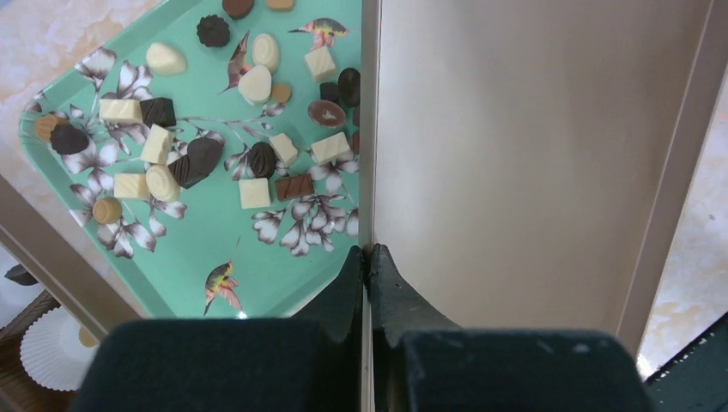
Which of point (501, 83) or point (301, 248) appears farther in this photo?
point (301, 248)

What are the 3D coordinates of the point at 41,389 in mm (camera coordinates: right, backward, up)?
(-299, -334, -167)

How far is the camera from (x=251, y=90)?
0.347 m

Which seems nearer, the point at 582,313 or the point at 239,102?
the point at 582,313

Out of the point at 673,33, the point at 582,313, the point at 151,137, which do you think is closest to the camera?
the point at 673,33

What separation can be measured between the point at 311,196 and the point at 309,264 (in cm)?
6.8

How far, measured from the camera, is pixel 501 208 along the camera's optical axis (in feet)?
0.576

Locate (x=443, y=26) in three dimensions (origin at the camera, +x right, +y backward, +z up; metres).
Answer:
(0.028, -0.142, 0.069)

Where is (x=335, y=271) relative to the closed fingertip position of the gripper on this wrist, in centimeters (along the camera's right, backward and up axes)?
(-3.4, -21.4, -4.5)

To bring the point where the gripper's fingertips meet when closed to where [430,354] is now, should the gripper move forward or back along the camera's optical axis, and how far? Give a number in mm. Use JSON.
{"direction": "back", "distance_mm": 114}

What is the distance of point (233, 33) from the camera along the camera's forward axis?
362 millimetres

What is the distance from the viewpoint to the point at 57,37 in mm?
364

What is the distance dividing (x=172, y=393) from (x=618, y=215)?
9.37 inches

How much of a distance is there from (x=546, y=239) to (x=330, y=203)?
8.57 inches

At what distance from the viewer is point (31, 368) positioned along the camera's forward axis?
335 mm

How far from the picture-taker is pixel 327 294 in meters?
0.094

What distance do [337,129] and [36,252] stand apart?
0.288m

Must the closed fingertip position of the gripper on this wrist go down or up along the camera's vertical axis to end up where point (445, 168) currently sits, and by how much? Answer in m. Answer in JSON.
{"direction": "up", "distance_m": 0.035}

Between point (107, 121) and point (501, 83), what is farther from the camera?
point (107, 121)

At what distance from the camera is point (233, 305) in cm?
36.5

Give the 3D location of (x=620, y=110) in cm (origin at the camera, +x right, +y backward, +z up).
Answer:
(12.9, -18.9, 4.9)

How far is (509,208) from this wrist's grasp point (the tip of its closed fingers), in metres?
0.075

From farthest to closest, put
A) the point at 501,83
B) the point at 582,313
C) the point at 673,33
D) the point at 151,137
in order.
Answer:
the point at 151,137 > the point at 582,313 > the point at 673,33 > the point at 501,83

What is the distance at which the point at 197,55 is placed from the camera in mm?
362

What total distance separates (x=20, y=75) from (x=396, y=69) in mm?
428

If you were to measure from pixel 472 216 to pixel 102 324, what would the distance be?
1.089 feet

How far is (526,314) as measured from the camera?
0.199m
